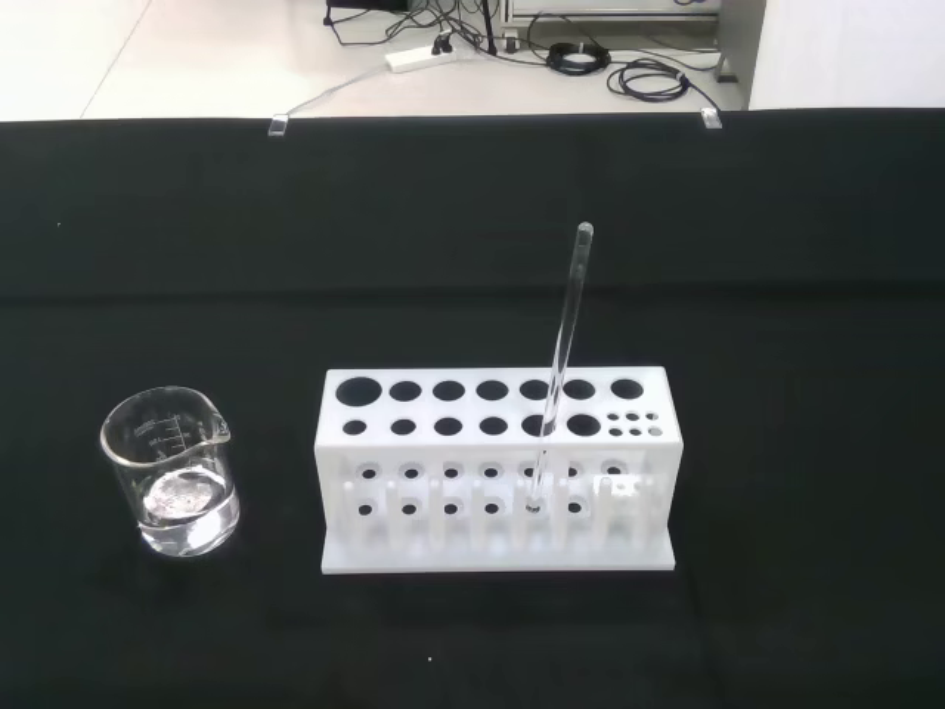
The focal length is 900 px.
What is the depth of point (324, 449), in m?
0.556
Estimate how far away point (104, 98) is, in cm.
272.1
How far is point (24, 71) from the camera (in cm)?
285.4
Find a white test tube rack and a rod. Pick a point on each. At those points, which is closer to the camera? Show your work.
White test tube rack: pixel (424, 451), depth ≈ 55.8 cm
Rod: pixel (585, 232), depth ≈ 45.1 cm
Comparison: 45.1 < 55.8
Answer: rod
